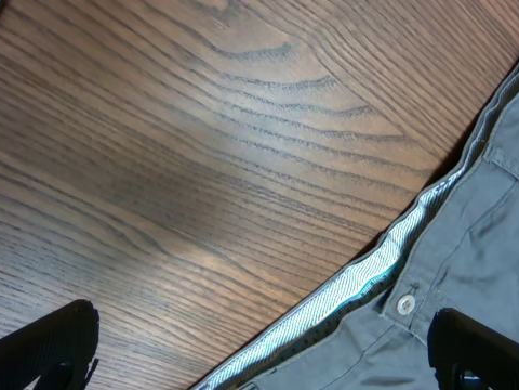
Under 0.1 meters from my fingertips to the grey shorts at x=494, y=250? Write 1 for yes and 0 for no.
0

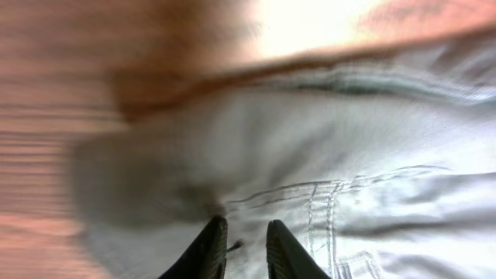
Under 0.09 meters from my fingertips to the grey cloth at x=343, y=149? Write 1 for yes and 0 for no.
1

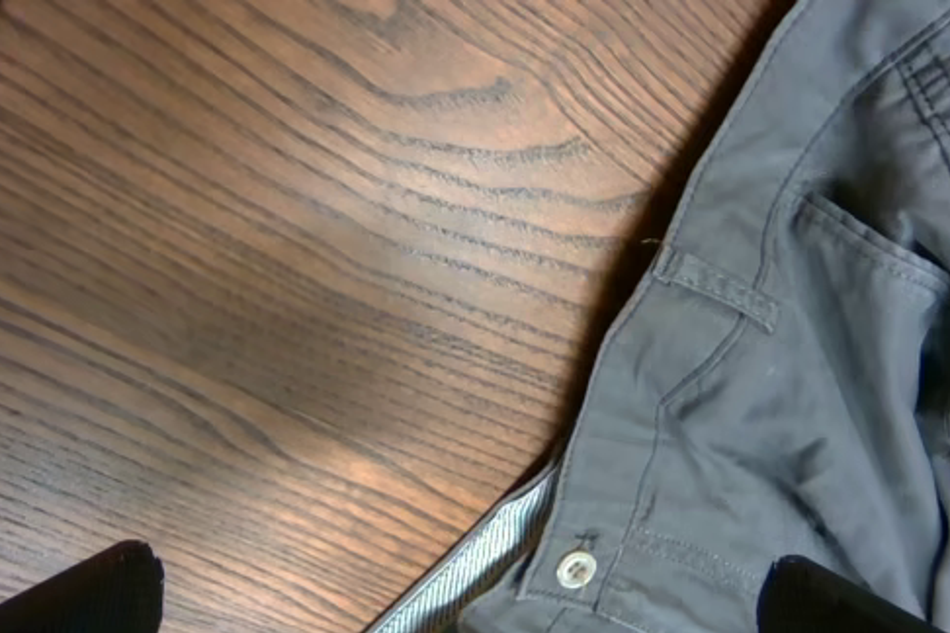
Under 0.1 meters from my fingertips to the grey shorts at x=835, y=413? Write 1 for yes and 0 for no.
0

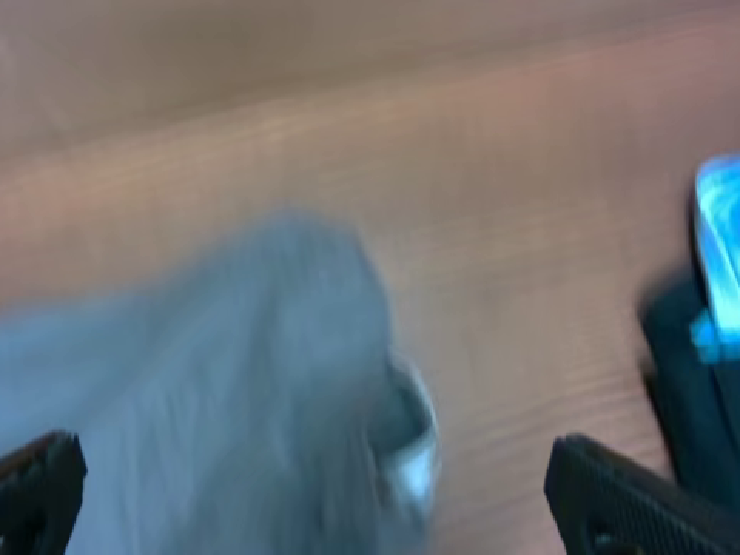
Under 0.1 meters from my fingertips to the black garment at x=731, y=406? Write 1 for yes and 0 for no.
0

